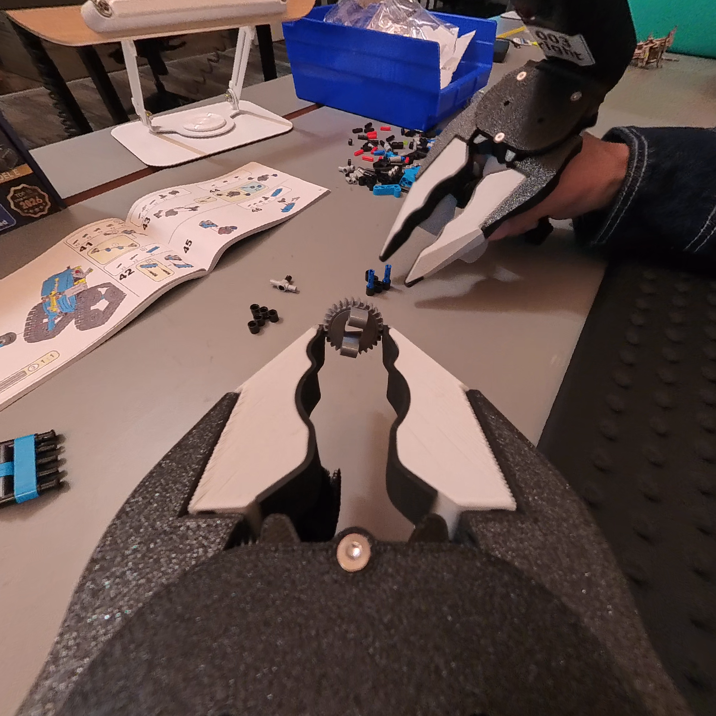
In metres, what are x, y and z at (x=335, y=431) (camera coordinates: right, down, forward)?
(-0.014, 0.047, 0.191)

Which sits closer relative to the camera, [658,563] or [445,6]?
[658,563]

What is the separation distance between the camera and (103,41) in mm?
286

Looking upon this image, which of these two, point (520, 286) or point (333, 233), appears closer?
point (520, 286)

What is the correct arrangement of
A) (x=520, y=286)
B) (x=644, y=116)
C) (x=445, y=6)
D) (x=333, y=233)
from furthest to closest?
1. (x=445, y=6)
2. (x=644, y=116)
3. (x=333, y=233)
4. (x=520, y=286)

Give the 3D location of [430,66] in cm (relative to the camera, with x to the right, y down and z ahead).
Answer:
(9.7, -38.9, 40.0)

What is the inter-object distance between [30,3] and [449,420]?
462mm

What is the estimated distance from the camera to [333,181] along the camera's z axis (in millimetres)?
377

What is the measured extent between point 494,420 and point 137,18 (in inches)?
18.01

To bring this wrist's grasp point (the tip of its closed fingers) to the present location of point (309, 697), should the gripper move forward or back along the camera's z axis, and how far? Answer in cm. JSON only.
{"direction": "back", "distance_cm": 11.5}

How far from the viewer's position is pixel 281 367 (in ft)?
0.34

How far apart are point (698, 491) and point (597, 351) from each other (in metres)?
0.09

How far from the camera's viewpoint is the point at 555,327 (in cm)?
24.5

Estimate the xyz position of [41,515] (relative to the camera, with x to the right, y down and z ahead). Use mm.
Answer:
(-168, 84, 160)

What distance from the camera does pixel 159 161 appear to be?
385mm

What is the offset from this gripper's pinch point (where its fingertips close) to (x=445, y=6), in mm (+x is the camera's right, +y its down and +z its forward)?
(341, -1354, 1018)

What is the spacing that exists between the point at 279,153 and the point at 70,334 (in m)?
0.34

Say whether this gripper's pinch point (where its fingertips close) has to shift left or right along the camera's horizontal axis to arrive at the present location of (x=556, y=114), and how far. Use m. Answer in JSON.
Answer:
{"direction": "right", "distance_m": 0.125}

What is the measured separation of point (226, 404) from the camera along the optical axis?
0.290 feet

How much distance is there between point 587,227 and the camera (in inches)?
10.78

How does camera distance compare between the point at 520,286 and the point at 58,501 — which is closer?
the point at 58,501

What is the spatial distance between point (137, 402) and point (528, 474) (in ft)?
0.74

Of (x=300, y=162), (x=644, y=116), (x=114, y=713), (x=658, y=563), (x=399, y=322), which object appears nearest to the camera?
(x=114, y=713)

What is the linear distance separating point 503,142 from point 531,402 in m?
0.18

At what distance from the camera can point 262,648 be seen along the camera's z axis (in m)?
0.04

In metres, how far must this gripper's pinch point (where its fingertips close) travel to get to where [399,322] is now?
0.10

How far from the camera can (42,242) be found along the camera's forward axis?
0.29m
